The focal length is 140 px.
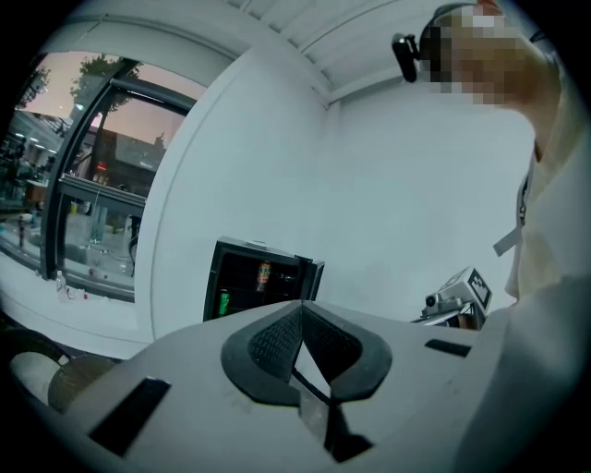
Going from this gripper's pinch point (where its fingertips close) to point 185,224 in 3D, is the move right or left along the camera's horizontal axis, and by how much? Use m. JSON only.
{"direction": "left", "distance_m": 0.615}

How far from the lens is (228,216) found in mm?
766

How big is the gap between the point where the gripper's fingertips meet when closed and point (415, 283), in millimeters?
755

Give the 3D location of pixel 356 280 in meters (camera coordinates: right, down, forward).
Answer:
(0.347, 0.271, 0.768)

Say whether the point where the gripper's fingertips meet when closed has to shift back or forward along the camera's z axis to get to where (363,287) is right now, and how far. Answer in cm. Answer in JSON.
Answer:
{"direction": "forward", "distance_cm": 62.3}

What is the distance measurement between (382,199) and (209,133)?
1.122 m

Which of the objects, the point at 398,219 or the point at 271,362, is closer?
the point at 271,362

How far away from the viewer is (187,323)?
62.7 cm

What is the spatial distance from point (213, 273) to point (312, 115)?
1.491 m

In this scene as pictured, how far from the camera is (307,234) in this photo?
1.087m

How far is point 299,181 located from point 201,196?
0.700 metres

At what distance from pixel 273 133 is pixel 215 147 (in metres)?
0.434

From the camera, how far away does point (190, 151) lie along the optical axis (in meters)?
0.588

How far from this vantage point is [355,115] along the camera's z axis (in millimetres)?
1017

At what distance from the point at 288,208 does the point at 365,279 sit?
0.702 metres

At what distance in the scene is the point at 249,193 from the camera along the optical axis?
831 millimetres

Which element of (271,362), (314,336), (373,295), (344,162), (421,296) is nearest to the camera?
(271,362)

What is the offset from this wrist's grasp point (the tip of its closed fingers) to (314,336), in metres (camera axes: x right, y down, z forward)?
(0.004, 0.020, -0.023)

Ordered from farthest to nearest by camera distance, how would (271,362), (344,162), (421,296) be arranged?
(344,162)
(421,296)
(271,362)

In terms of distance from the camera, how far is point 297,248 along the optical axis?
1096mm

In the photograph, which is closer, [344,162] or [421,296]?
[421,296]

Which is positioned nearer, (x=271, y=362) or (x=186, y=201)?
(x=271, y=362)

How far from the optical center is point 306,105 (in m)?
1.026

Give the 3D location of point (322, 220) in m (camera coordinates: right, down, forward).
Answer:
(0.183, -0.109, 1.031)

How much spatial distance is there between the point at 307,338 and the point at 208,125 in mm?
1052

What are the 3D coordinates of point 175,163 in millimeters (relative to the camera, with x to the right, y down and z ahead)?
(-641, -371, 541)

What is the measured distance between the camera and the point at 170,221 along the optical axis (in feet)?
1.894
